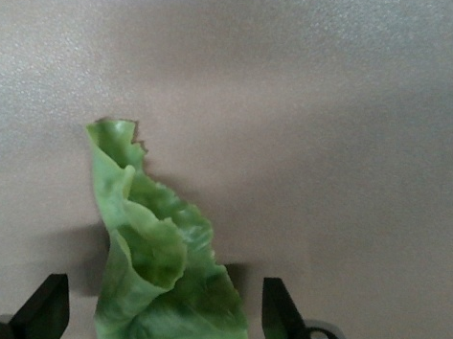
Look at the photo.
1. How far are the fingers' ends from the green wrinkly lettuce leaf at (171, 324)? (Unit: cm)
1.3 centimetres
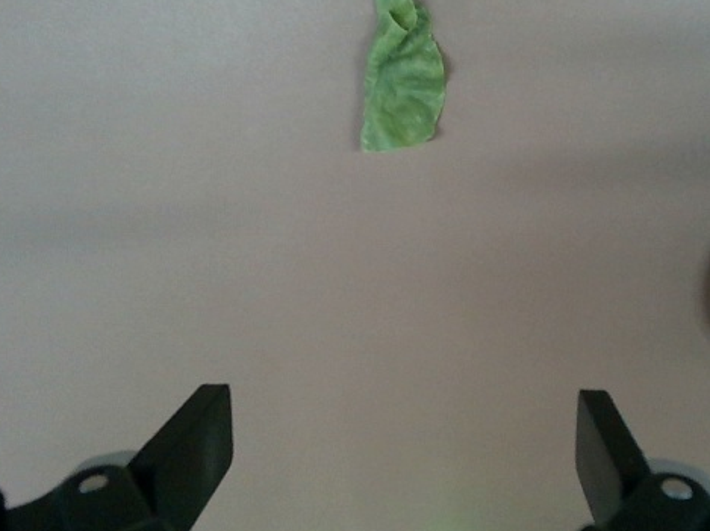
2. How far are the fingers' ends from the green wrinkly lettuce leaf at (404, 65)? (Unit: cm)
34.5 centimetres
